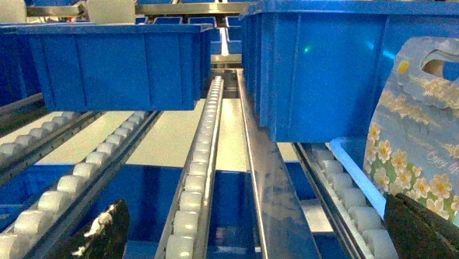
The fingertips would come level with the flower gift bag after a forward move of 0.134 m.
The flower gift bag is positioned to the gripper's right.
